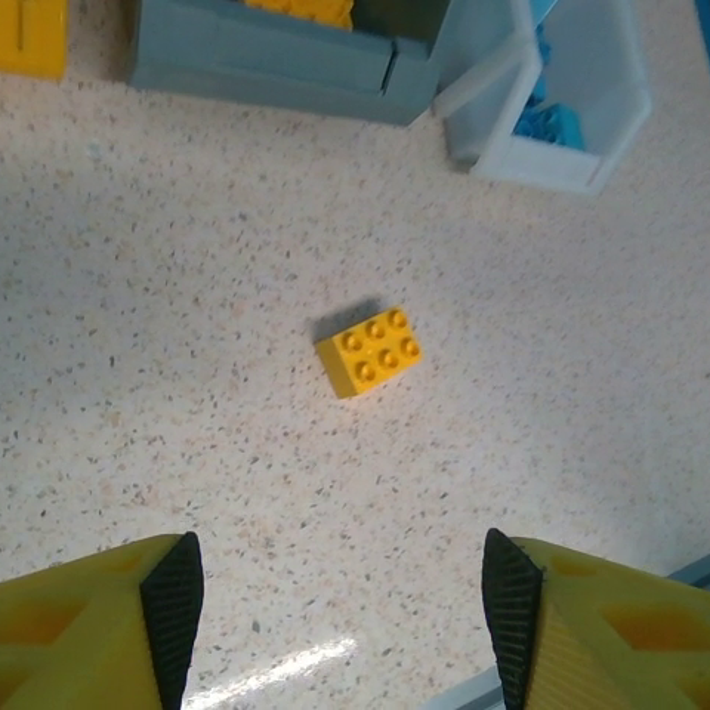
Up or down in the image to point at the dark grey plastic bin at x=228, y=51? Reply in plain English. To face the dark grey plastic bin head-on, the arm should shift in its camera frame up.
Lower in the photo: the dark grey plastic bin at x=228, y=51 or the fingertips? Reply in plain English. The fingertips are lower in the photo.
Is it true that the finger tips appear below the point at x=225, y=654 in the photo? No.
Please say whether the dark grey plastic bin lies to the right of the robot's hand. No
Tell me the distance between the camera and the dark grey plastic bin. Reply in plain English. The distance between the camera and the dark grey plastic bin comes out to 241 millimeters.
